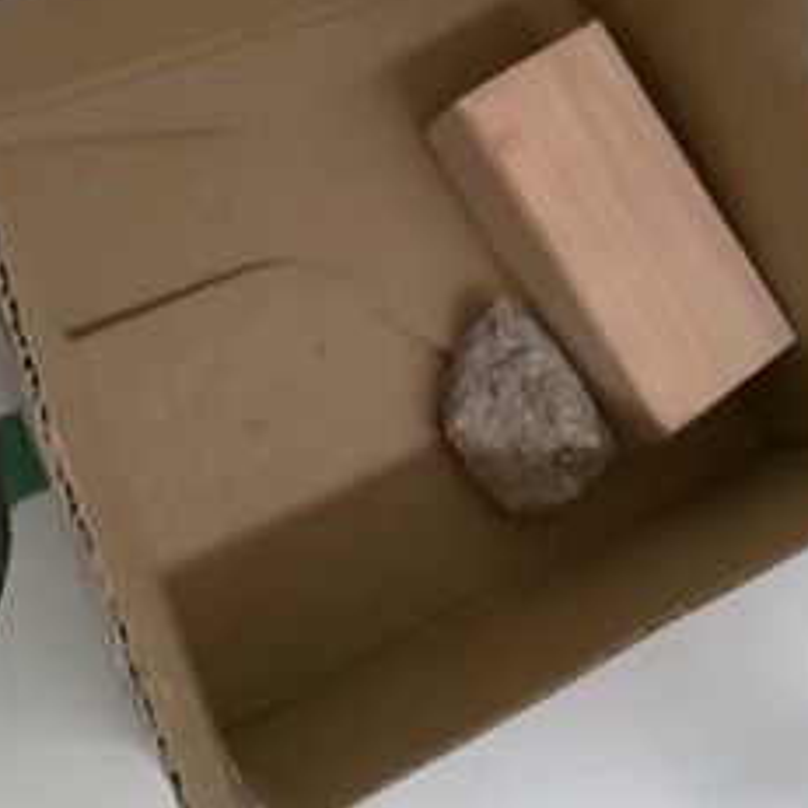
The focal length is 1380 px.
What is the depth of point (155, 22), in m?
0.391
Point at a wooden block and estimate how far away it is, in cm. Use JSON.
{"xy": [568, 166], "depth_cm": 43.4}
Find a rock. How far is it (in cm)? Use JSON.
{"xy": [529, 428], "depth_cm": 43.1}
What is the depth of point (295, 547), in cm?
42.3
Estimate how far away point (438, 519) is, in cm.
44.1
